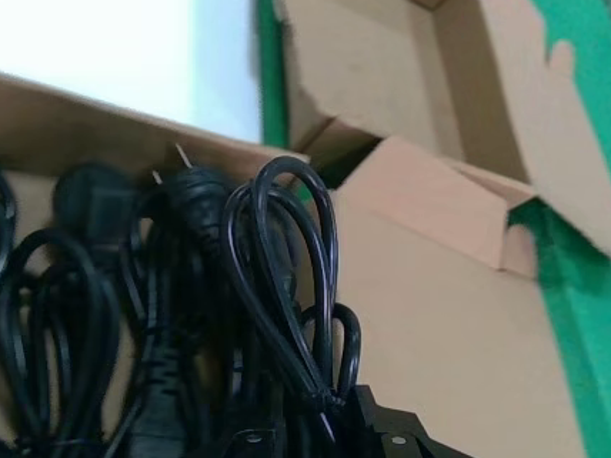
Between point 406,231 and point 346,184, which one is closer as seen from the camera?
point 346,184

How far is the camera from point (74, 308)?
23.8 cm

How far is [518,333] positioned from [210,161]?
0.846ft

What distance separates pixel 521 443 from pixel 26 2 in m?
0.403

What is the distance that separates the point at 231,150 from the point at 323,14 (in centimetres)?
22.3

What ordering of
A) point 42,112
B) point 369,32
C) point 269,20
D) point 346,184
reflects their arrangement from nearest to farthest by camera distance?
point 42,112 < point 346,184 < point 269,20 < point 369,32

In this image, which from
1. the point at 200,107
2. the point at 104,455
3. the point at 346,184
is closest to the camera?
the point at 104,455

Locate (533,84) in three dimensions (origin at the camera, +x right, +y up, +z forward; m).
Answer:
(0.230, 0.146, 0.567)

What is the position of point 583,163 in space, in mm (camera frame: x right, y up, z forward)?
(279, 66, 569)

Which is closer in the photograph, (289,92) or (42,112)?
(42,112)

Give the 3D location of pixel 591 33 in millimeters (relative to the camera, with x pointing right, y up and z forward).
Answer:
(390, 267, 762)

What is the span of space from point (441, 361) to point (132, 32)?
0.279 meters

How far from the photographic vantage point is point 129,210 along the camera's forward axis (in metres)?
0.247

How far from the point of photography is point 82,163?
0.889 feet

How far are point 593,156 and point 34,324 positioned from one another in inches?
22.38

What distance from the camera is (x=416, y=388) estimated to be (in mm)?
310

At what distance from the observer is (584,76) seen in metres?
0.689

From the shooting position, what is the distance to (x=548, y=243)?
0.477 metres

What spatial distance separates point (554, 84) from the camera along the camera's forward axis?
621 mm

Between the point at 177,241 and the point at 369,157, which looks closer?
the point at 177,241

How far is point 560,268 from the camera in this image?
0.475m

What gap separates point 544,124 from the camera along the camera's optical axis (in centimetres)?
54.0

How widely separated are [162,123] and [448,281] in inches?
8.37
